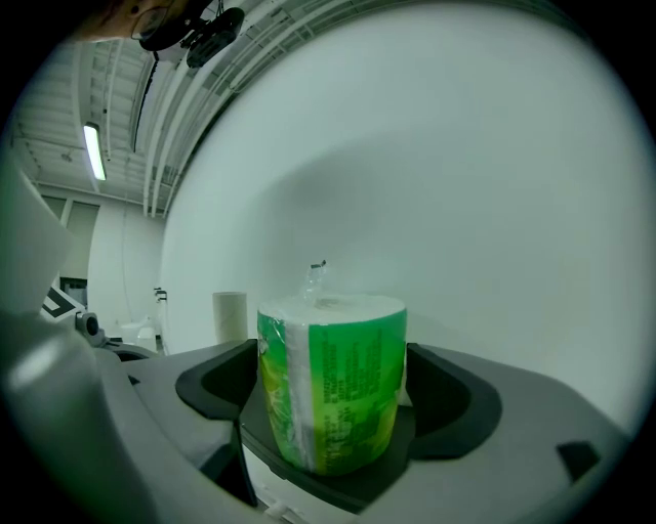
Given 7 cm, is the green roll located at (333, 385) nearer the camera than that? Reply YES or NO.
YES
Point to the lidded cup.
I don't see the lidded cup anywhere in the frame.
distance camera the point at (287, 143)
22.1 cm
